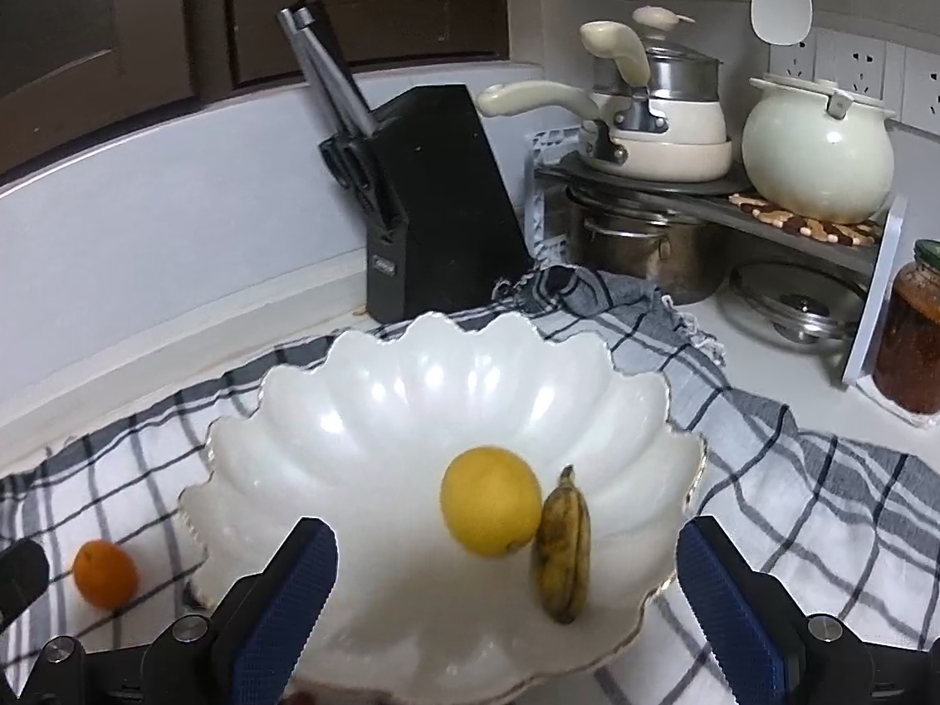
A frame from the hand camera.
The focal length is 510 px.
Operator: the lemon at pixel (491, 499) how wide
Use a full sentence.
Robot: The lemon at pixel (491, 499) measures 5.3 centimeters across.
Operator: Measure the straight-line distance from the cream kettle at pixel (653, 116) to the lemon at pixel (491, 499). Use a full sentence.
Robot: The straight-line distance between the cream kettle at pixel (653, 116) and the lemon at pixel (491, 499) is 40.1 centimeters.
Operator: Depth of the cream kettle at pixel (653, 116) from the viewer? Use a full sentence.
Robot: The cream kettle at pixel (653, 116) has a depth from the camera of 44.1 centimeters.
